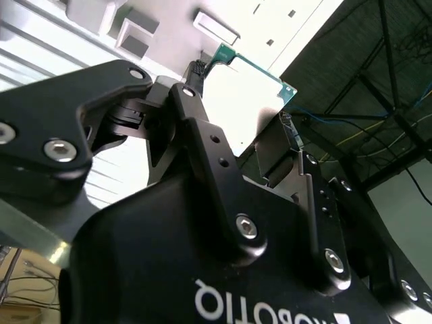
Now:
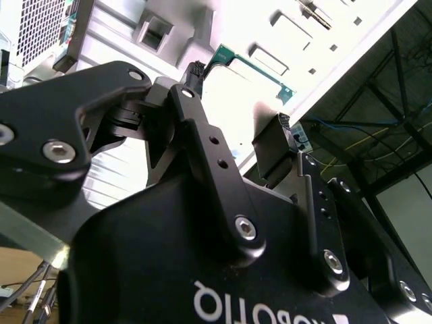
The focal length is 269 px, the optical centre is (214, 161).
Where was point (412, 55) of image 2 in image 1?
[404, 45]
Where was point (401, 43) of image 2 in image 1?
[393, 32]
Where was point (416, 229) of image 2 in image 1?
[408, 226]
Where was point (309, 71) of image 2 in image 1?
[266, 41]
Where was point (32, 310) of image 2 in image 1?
out of view
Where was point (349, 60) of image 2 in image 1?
[311, 28]
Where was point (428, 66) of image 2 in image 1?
[421, 57]
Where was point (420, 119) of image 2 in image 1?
[414, 113]
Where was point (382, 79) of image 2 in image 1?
[373, 71]
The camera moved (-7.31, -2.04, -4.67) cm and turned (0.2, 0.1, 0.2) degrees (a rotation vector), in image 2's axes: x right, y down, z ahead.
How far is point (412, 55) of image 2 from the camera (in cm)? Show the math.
Same point in image 1: (404, 45)
Lens distortion: small
Without the rotation = (404, 45) rotated by (-0.2, -0.1, -0.2) degrees = (403, 46)
Disparity in x = 403 - 412 = -9 px, too small to triangulate
Depth ~ 116.4 cm
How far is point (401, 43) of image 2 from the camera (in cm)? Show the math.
Same point in image 1: (393, 32)
Lens distortion: small
Without the rotation = (393, 32) rotated by (-0.2, -0.1, -0.2) degrees = (392, 33)
Disparity in y = 33 - 43 = -10 px
Pixels from centre = 33 - 161 = -128 px
Depth = (focal length * move down - pixels from centre * move ahead) / disparity = (269 * (-2.04) - (-128) * (-4.67)) / (-10) = (-548.76 - 597.76) / (-10) = -1146.52 / (-10) = 114.7 cm
